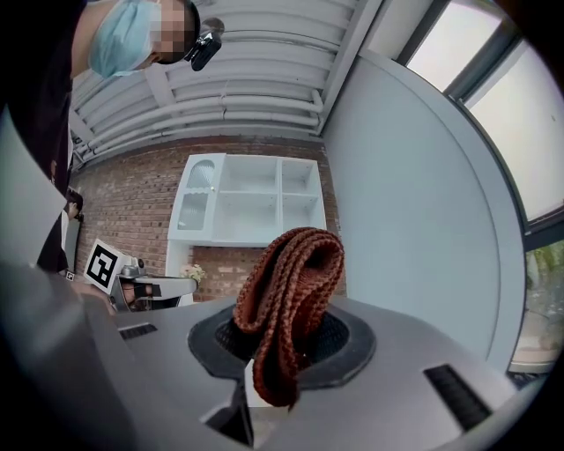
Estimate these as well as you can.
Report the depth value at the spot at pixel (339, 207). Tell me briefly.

Somewhere near 124.4 cm.

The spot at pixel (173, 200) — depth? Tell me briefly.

About 106.0 cm from the camera.

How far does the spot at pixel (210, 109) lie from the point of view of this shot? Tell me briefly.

About 104.1 cm from the camera.

